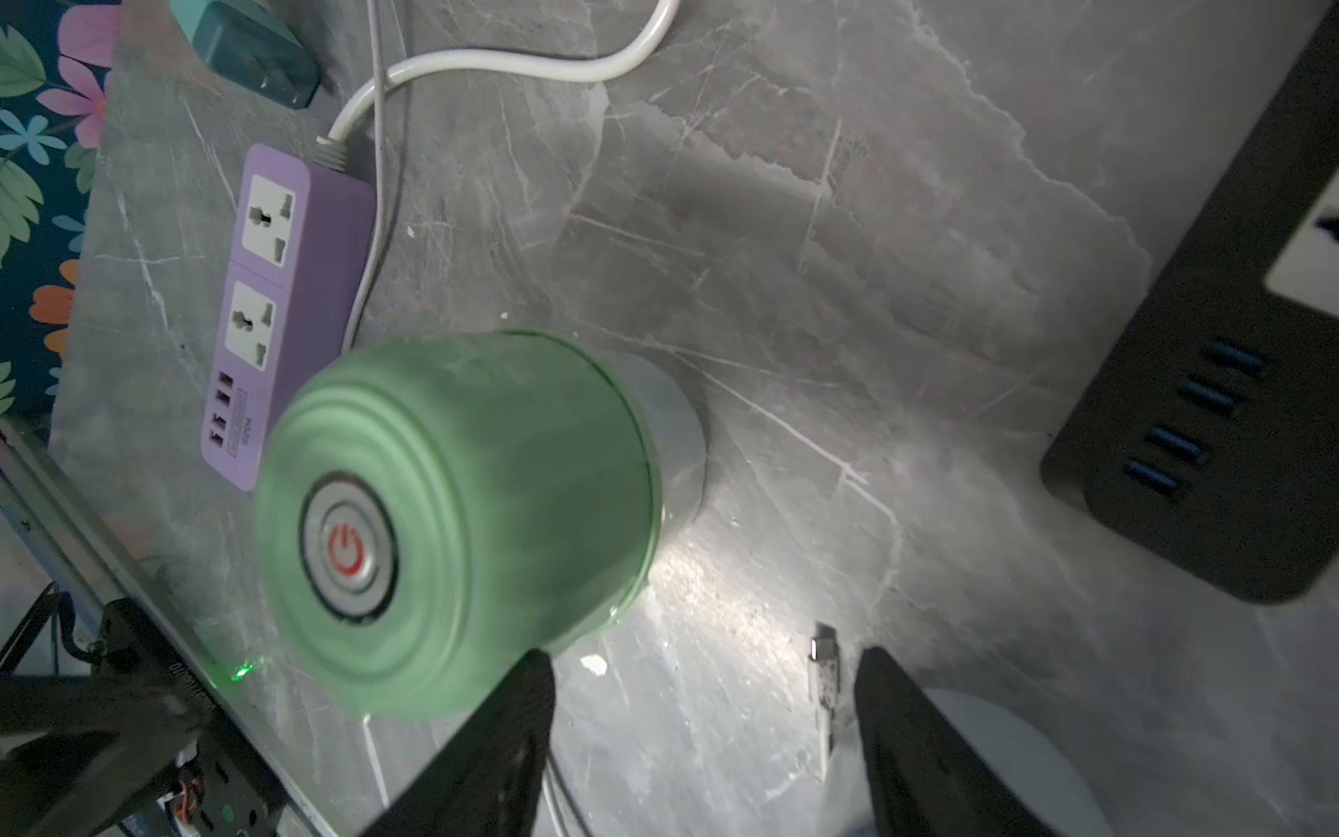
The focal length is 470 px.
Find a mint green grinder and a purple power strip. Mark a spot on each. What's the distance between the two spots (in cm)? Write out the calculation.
Mint green grinder: at (462, 510), depth ~ 8.8 cm
Purple power strip: at (304, 210), depth ~ 21.6 cm
Offset across the image ~ 17.1 cm
Depth offset = 21.6 - 8.8 = 12.8 cm
Straight-line distance = sqrt(offset across the image**2 + depth offset**2) = sqrt(17.1**2 + 12.8**2) = 21.4 cm
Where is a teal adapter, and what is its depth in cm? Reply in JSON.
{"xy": [244, 42], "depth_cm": 22.2}
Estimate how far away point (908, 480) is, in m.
0.16
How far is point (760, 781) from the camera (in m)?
0.19
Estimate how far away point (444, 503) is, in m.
0.09
